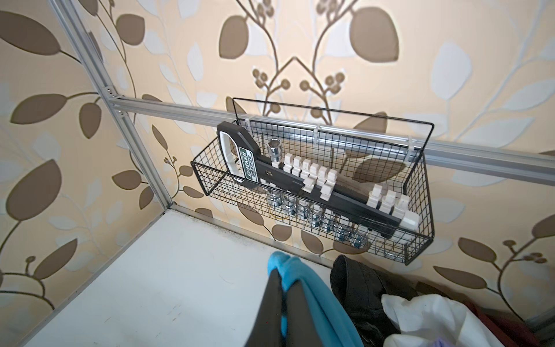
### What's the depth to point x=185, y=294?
Looks like 56.2 cm.

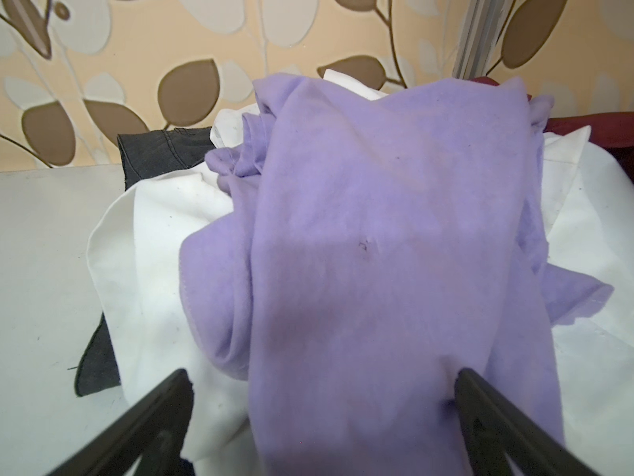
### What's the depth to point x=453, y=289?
Looks like 12.3 cm.

